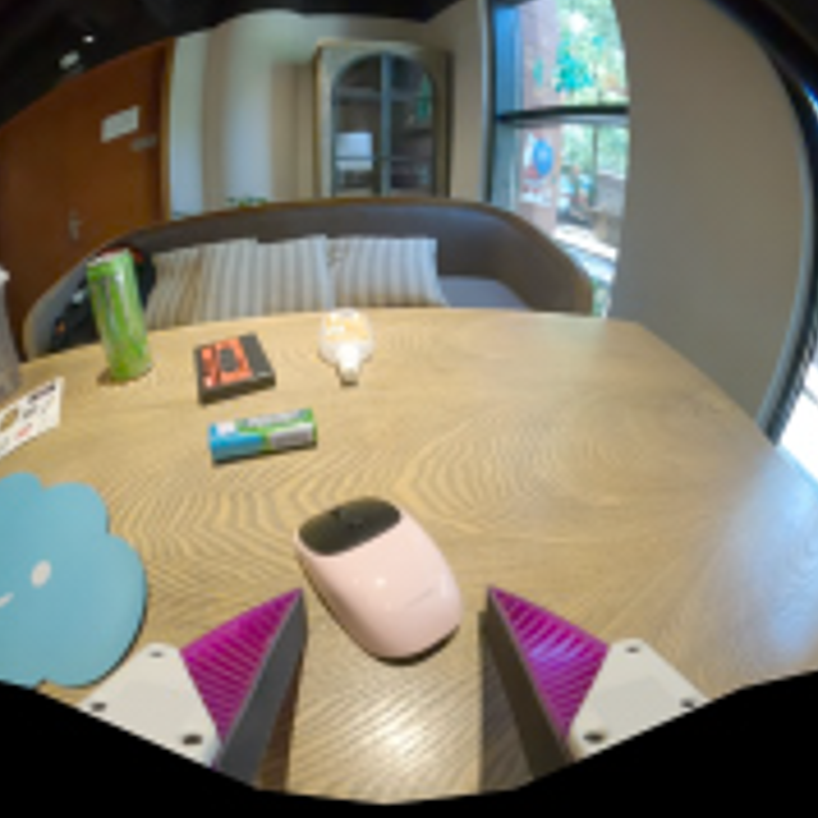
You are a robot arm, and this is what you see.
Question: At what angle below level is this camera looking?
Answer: 33°

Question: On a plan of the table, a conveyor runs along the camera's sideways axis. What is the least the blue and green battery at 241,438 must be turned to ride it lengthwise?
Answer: 21°

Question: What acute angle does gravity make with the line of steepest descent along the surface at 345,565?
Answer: 75°

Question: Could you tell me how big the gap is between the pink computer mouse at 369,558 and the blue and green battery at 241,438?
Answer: 8.6 cm

